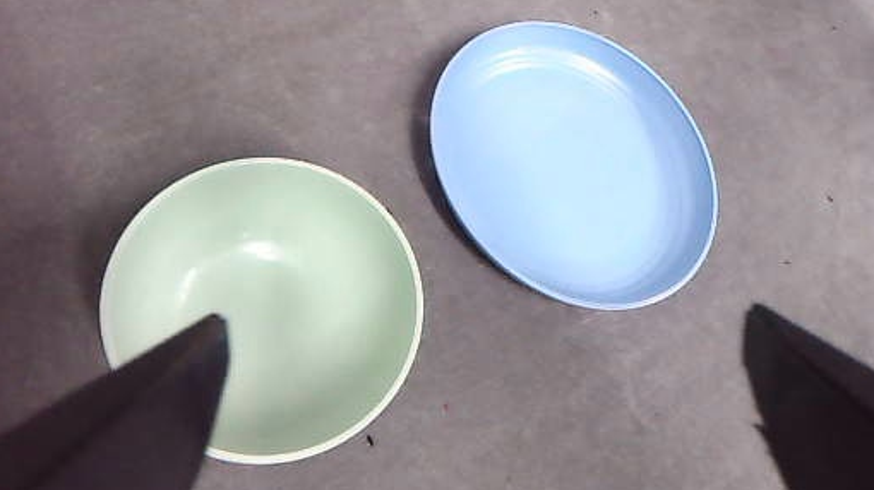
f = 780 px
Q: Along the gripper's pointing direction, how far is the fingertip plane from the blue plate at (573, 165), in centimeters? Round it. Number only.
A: 36
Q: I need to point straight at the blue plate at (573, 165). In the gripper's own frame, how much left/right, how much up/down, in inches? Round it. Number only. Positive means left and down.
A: -2, 5
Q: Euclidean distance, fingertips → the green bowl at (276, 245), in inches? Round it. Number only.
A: 12
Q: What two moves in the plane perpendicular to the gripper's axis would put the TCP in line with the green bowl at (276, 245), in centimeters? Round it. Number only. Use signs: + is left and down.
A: 11, 12
